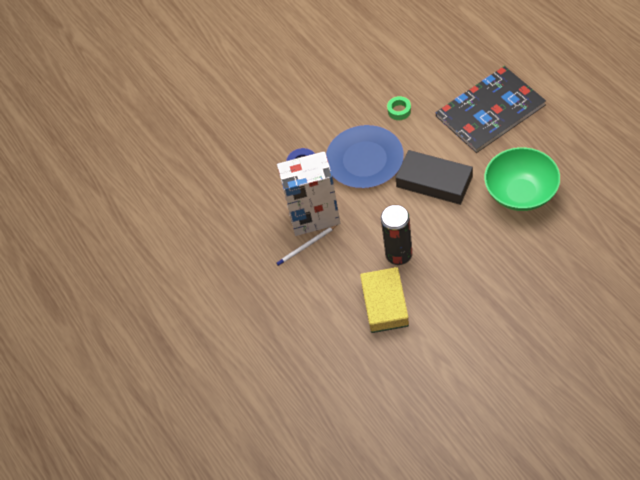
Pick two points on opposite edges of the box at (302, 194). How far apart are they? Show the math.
Actual span: about 9.1 cm
Endpoints: (286, 199), (333, 187)
Apparent span = sqrt((333 - 286)^2 + (199 - 187)^2) = 49 px
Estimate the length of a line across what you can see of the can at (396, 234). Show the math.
Actual span: about 5.0 cm
Endpoints: (383, 236), (410, 233)
Apparent span = sqrt((410 - 383)^2 + (236 - 233)^2) = 27 px
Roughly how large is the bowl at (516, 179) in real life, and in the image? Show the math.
Actual span: about 14.2 cm
Endpoints: (485, 179), (559, 179)
Apparent span = 559 - 485 = 74 px
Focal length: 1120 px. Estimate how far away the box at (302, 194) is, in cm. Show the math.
Distance from the camera = focal length * actual span / apparent span = 1120 * 9.1 / 49 = 208.0 cm
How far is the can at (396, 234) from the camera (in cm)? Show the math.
Distance from the camera = focal length * actual span / apparent span = 1120 * 5.0 / 27 = 207.4 cm
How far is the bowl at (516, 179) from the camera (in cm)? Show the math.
Distance from the camera = focal length * actual span / apparent span = 1120 * 14.2 / 74 = 214.9 cm
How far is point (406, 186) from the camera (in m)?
2.234
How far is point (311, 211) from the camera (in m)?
2.161
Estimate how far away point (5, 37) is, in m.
2.612
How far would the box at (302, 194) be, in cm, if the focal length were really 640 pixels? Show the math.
Distance from the camera = focal length * actual span / apparent span = 640 * 9.1 / 49 = 118.9 cm
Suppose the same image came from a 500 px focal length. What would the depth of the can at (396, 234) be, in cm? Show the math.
Distance from the camera = focal length * actual span / apparent span = 500 * 5.0 / 27 = 92.6 cm
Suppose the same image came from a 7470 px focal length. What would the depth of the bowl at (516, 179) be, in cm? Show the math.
Distance from the camera = focal length * actual span / apparent span = 7470 * 14.2 / 74 = 1433.4 cm
